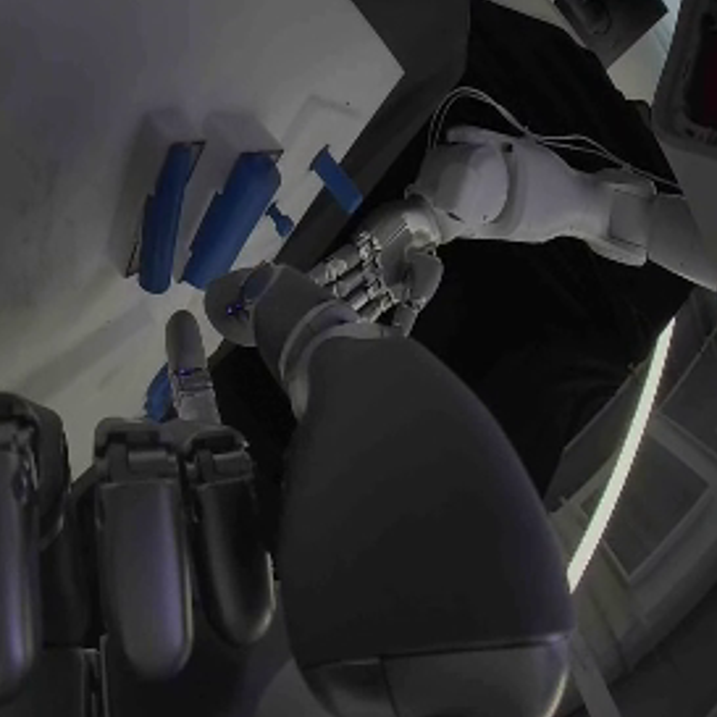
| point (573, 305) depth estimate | 47.0 inches |
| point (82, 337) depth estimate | 5.9 inches |
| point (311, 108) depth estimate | 8.8 inches |
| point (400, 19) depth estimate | 9.5 inches |
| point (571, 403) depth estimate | 48.4 inches |
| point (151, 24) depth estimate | 3.1 inches |
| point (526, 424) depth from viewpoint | 45.0 inches |
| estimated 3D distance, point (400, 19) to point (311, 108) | 4.2 inches |
